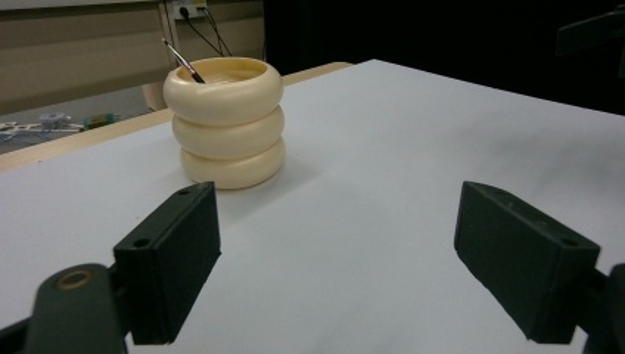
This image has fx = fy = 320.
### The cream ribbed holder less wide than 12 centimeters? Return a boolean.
True

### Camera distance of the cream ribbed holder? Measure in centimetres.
25.6 centimeters

